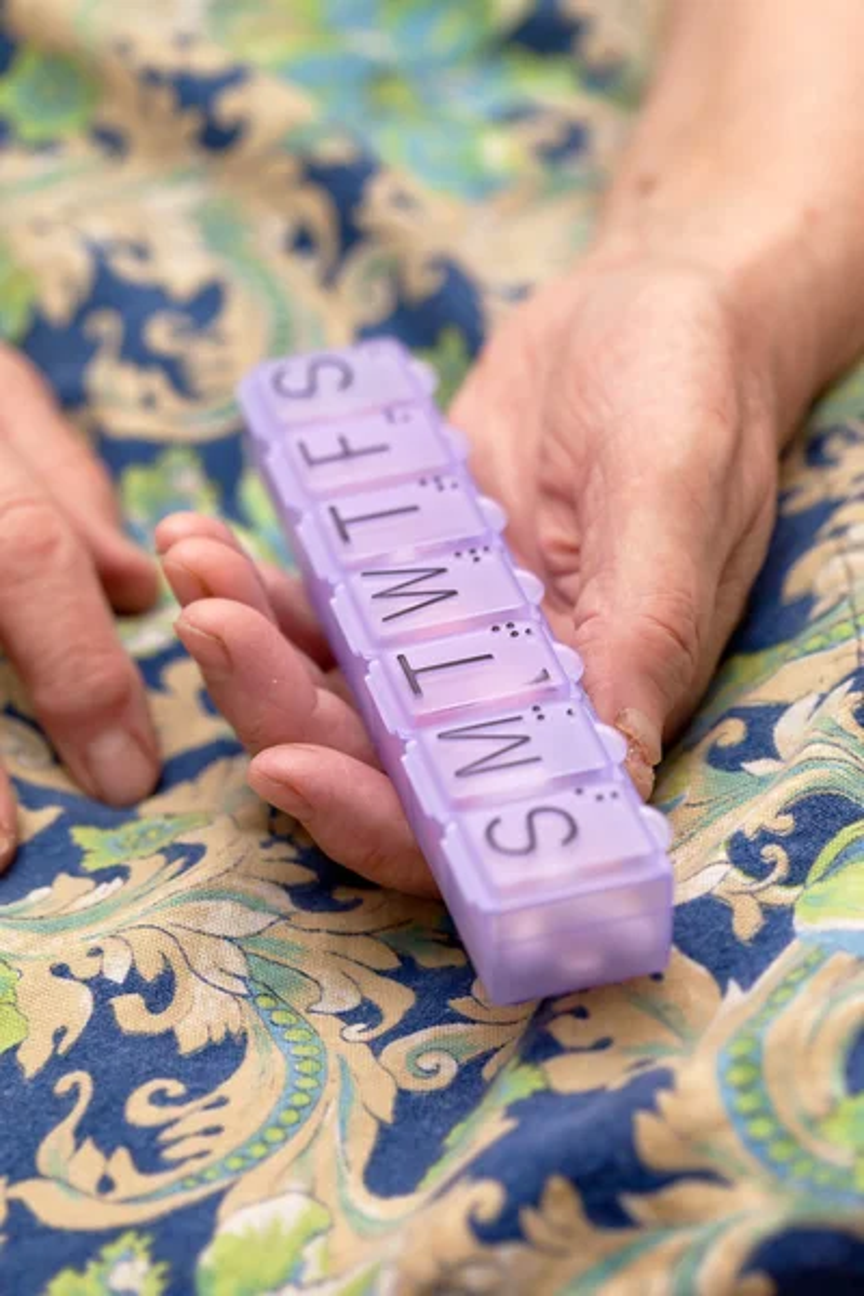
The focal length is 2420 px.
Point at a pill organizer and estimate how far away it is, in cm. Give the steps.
Location: (461, 677)
Edge pixels: (305, 359), (610, 981)
Size in pixels = sqrt((610 - 305)^2 + (981 - 359)^2) = 693 px
True size: about 12.0 cm
Distance from the camera = focal length * true size / size in pixels = 2420 * 12.0 / 693 = 41.9 cm
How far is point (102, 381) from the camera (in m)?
0.569
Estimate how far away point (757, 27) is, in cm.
58.7
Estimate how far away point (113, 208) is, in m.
0.598
